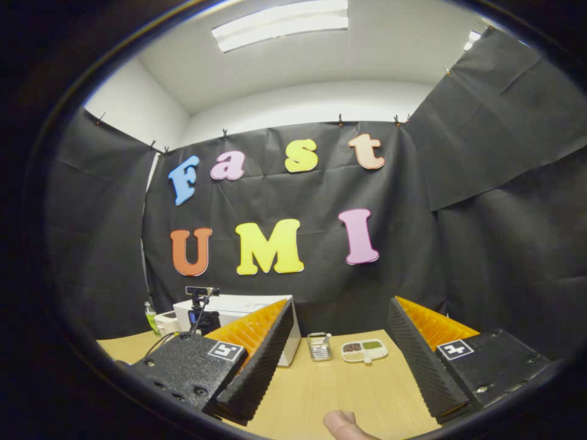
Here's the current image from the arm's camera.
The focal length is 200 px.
range to the point at (x=199, y=226)	41.9 inches
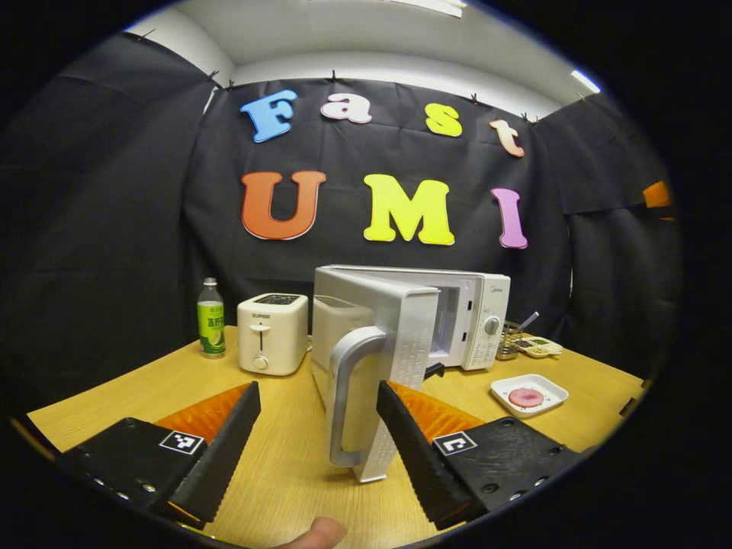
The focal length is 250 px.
range to the point at (x=284, y=131)	31.4 inches
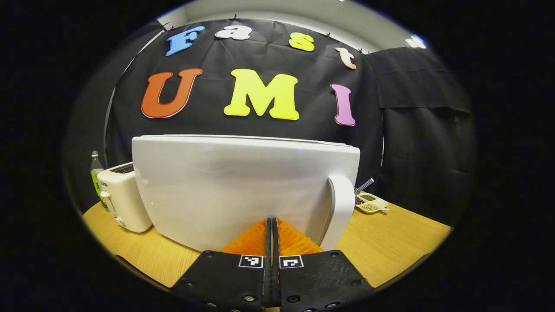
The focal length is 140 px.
range to the point at (x=308, y=214)	5.6 inches
